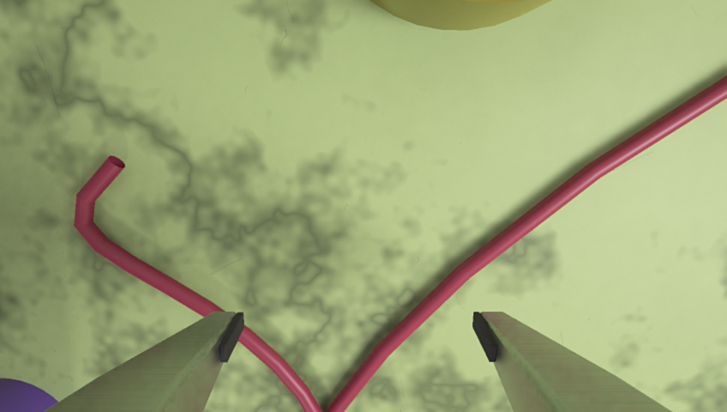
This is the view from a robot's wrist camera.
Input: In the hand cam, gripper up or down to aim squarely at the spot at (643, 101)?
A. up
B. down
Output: A.
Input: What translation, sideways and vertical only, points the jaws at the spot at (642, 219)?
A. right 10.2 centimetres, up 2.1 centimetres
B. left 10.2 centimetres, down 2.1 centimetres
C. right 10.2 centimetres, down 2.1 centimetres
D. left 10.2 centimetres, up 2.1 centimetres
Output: A.
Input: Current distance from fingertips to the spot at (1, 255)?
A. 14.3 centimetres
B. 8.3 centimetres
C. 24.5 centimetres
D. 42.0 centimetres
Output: A.
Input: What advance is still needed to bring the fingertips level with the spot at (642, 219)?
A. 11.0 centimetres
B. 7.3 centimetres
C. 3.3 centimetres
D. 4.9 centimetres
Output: C.
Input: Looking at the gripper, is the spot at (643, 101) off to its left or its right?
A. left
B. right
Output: B.
